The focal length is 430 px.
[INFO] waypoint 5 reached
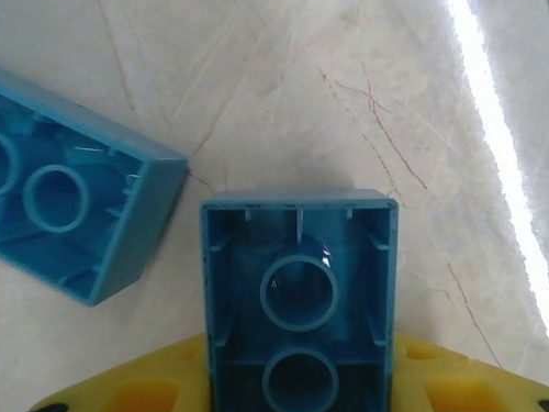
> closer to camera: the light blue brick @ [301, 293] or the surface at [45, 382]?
The light blue brick @ [301, 293].
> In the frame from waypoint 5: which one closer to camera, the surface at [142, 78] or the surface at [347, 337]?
The surface at [347, 337].
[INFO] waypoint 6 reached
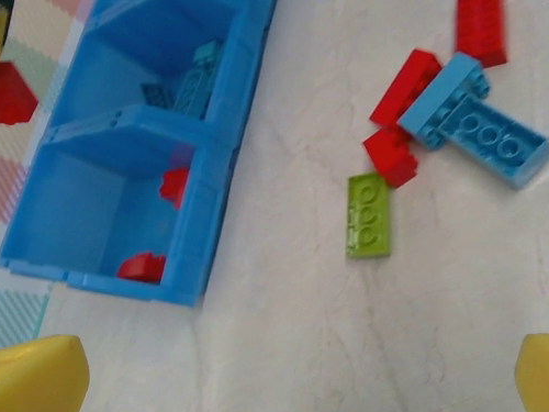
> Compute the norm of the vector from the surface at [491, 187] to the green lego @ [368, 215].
87 mm.
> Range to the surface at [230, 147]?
422 mm.
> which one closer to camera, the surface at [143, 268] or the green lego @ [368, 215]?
The green lego @ [368, 215].
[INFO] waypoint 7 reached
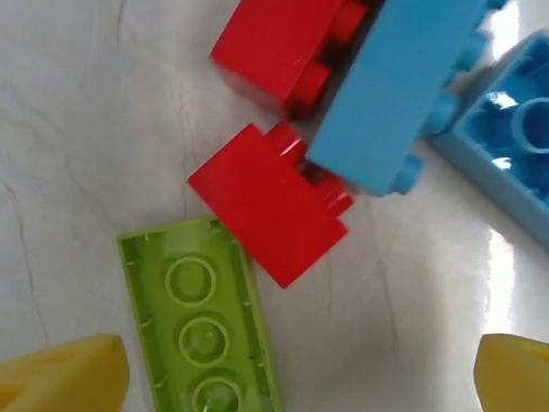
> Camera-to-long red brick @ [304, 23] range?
89 mm.
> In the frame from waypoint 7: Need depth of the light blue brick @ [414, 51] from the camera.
88 mm.
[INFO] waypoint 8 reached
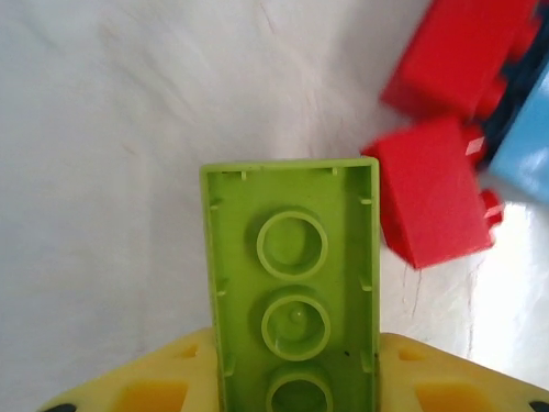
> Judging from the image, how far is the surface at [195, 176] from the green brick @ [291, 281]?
59 mm.
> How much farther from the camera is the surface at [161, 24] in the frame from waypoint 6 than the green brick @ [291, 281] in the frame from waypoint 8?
406 mm.
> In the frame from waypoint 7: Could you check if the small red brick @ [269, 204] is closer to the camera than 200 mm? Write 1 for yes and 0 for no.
1
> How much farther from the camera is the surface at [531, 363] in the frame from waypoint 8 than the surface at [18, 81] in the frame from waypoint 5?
28 mm.
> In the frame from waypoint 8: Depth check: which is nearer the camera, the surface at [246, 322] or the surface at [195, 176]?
The surface at [246, 322].
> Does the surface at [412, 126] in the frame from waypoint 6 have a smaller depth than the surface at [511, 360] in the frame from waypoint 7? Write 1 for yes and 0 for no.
0
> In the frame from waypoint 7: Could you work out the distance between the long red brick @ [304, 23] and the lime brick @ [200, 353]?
86 mm.
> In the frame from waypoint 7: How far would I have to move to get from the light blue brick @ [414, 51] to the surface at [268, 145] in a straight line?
36 mm.
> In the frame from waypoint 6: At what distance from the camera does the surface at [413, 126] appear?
292 mm.
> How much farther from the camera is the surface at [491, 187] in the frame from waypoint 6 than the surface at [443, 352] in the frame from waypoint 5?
198 mm.
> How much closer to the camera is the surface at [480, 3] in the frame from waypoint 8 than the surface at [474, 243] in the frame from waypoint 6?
181 mm.
